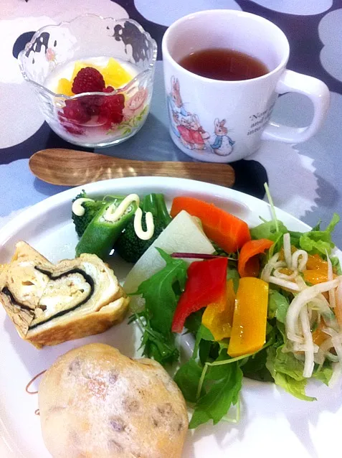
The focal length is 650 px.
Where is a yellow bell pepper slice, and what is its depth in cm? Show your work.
Pixel: (249, 317)
Endpoints: (243, 354), (255, 278)
Size in the image = sqrt((255 - 243)**2 + (354 - 278)**2) = 77 px
Physical size ~ 4.3 cm
Depth = focal length * physical size / size in the image = 650 * 4.3 / 77 = 36.3 cm
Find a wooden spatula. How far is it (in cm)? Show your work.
Pixel: (119, 168)
Endpoints: (30, 165), (234, 172)
Size in the image = sqrt((234 - 30)**2 + (172 - 165)**2) = 204 px
Physical size ~ 13.5 cm
Depth = focal length * physical size / size in the image = 650 * 13.5 / 204 = 43.0 cm
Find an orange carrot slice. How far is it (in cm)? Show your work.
Pixel: (215, 222)
Endpoints: (175, 197), (246, 241)
Size in the image = sqrt((246 - 175)**2 + (241 - 197)**2) = 84 px
Physical size ~ 5.0 cm
Depth = focal length * physical size / size in the image = 650 * 5.0 / 84 = 38.7 cm
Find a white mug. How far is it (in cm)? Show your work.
Pixel: (238, 101)
Endpoints: (168, 29), (294, 143)
Size in the image = sqrt((294 - 168)**2 + (143 - 29)**2) = 170 px
Physical size ~ 10.4 cm
Depth = focal length * physical size / size in the image = 650 * 10.4 / 170 = 39.8 cm
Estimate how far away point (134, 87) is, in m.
0.432
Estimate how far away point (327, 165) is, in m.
0.449
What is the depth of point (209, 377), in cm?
35.8
